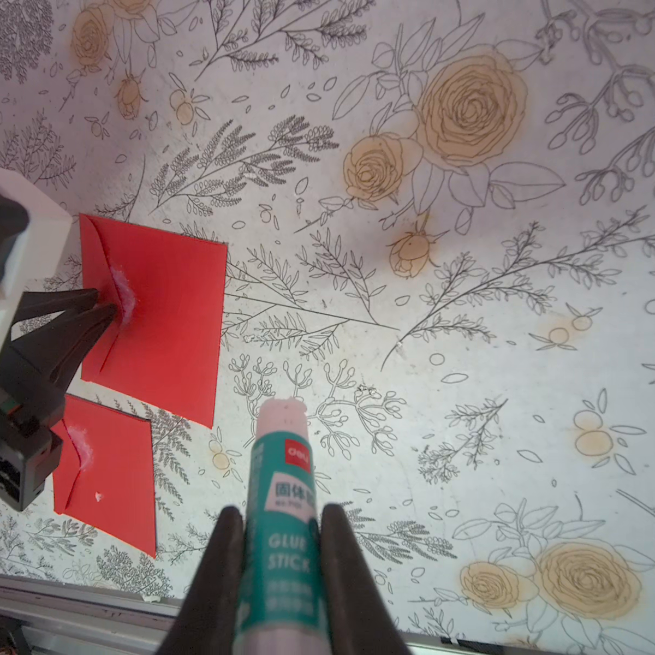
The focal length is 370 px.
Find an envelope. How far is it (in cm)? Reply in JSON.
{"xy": [156, 271], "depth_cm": 21.6}
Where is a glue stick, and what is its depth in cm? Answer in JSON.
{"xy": [280, 619], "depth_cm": 6.0}
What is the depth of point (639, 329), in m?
0.144
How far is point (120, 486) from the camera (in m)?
0.268
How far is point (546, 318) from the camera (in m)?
0.154
